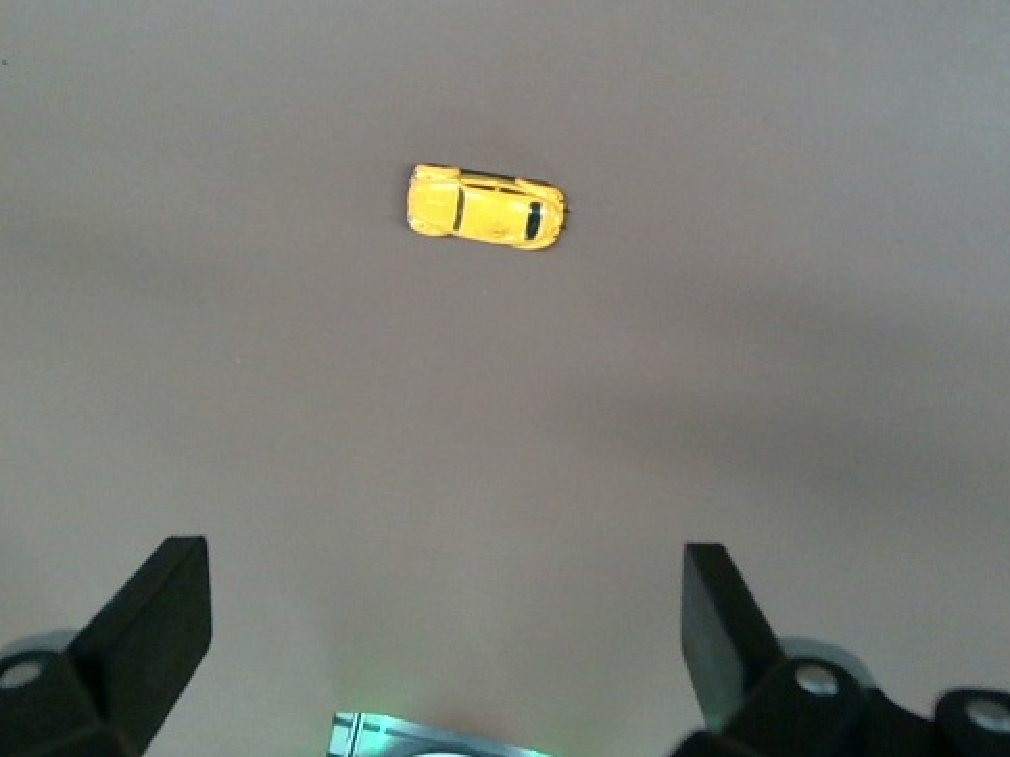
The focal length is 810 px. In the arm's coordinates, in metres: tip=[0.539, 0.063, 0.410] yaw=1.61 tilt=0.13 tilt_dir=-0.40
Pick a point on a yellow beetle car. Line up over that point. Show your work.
Yellow beetle car: pixel (493, 209)
Going straight down, the gripper lands at: (515, 223)
Error right in the image ≈ -0.014 m
Error up in the image ≈ 0.009 m
Image right, in the arm's axes = (cos(yaw), sin(yaw)) = (cos(1.61), sin(1.61)) = (-0.039, 0.999)
Image up, in the arm's axes = (-sin(yaw), cos(yaw)) = (-0.999, -0.039)
Move = error right × image right + error up × image up = -0.014 × (-0.039, 0.999) + 0.009 × (-0.999, -0.039) = (-0.008, -0.014) m
Goal = tip + move = (0.539, 0.063) + (-0.008, -0.014) = (0.531, 0.049) m
Length of the move = √((-0.008)² + (-0.014)²) = 0.016 m
Lined up to begin with (within 0.02 m)? 0.016 < 0.02, so yes
